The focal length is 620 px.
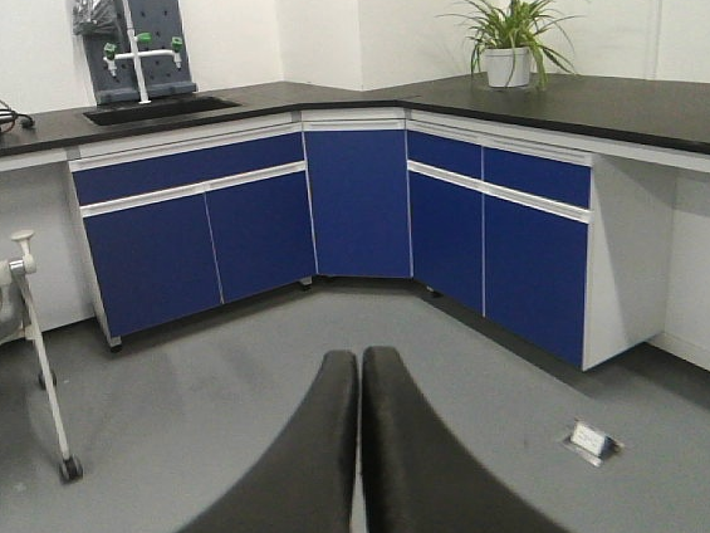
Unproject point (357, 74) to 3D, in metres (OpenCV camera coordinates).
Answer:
(0.009, -0.725, 2.318)

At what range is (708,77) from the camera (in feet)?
6.004

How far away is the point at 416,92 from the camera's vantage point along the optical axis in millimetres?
2218

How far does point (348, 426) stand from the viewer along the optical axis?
3.65 inches

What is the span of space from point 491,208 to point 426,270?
0.477 m

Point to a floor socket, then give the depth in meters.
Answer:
(595, 440), 1.607 meters

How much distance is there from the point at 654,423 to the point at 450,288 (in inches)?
30.44

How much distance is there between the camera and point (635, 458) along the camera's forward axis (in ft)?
5.032

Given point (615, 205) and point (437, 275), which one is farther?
point (437, 275)

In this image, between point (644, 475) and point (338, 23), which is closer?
point (644, 475)

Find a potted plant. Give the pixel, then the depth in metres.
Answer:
(508, 38), 2.075 metres

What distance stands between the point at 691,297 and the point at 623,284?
243mm

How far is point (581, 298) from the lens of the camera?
5.516 feet

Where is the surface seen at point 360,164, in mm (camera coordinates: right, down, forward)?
(18, -371, 2230)

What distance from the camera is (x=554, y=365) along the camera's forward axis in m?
1.916

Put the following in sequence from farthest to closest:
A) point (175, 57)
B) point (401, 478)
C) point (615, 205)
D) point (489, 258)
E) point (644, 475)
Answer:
point (175, 57) → point (489, 258) → point (615, 205) → point (644, 475) → point (401, 478)

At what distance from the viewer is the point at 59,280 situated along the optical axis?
2.290m

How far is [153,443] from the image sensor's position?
1.719 m

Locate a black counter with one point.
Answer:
[625, 99]

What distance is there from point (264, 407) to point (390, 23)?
4.780 ft

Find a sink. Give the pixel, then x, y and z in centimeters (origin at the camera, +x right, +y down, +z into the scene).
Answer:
(137,109), at (-83.3, -60.1, 237.1)
